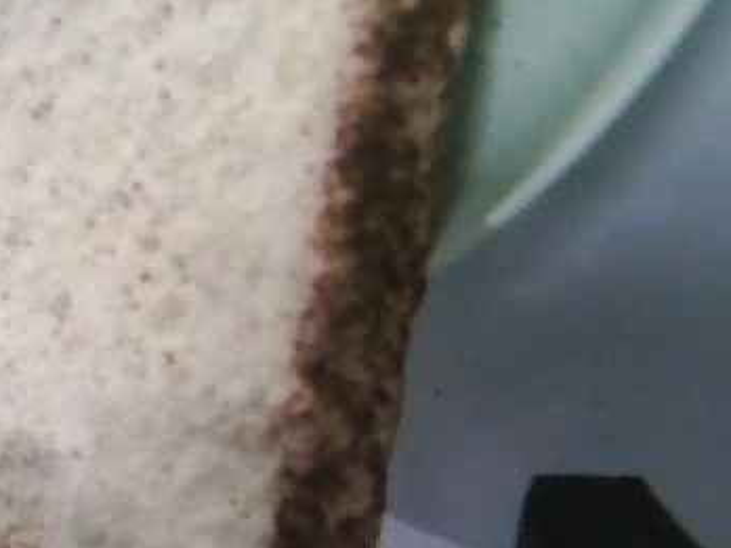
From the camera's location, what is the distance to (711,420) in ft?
0.411

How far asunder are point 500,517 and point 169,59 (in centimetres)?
7.6

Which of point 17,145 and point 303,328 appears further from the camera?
point 17,145

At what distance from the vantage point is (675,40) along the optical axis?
115 mm

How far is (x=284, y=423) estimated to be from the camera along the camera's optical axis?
10.8cm

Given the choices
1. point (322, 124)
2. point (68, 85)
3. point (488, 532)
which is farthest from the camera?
point (488, 532)

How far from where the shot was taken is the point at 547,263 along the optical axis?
0.131 metres

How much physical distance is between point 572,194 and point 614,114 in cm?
1.2

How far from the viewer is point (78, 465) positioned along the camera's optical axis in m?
0.128

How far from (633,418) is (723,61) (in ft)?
0.141

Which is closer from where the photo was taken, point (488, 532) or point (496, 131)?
point (496, 131)

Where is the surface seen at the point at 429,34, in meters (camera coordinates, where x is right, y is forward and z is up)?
(0.006, 0.103, 0.023)

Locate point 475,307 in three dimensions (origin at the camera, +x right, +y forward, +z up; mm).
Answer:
(14, 138, -4)

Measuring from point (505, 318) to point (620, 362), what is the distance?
1.5cm

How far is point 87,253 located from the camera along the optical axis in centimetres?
12.4

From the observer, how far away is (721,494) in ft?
0.416

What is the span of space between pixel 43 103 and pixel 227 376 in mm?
43

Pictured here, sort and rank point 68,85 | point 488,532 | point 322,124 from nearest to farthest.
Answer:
point 322,124, point 68,85, point 488,532

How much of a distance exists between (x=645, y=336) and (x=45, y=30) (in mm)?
81

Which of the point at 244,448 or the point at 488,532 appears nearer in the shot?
the point at 244,448

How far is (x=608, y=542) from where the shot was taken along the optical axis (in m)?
0.101

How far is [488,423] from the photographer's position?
0.141 m

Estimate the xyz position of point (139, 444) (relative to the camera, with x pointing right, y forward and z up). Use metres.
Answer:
(-0.027, 0.121, -0.020)
